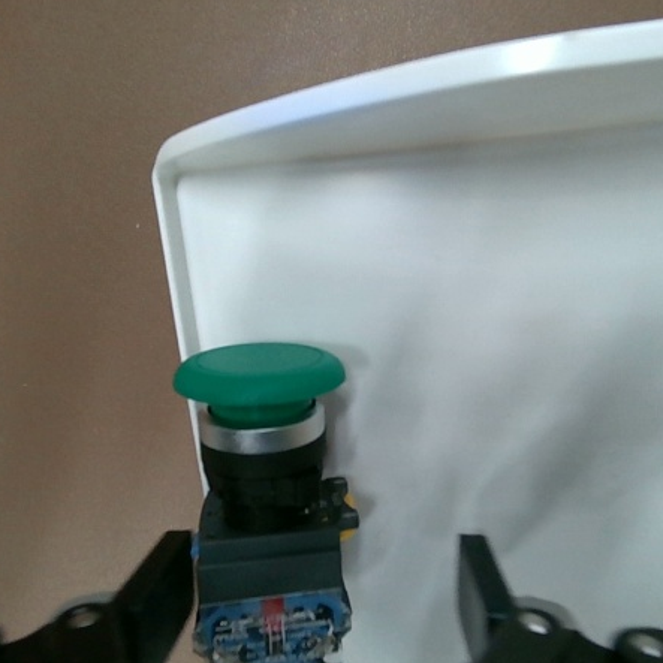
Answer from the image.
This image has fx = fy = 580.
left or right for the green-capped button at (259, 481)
left
